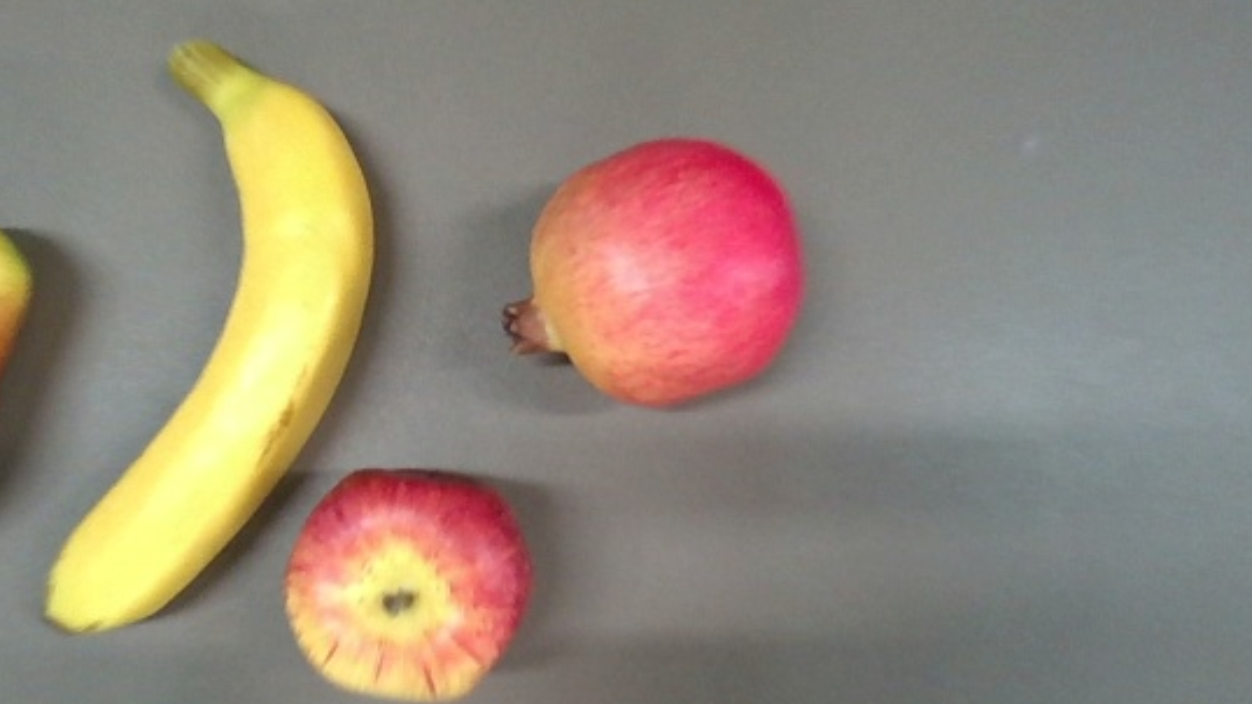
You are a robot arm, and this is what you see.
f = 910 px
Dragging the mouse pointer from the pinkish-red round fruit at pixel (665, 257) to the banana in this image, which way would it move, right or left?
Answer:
Left.
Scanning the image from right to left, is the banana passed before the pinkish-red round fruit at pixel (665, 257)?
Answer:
No.
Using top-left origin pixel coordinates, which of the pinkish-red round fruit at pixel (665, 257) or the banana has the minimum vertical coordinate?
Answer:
The pinkish-red round fruit.
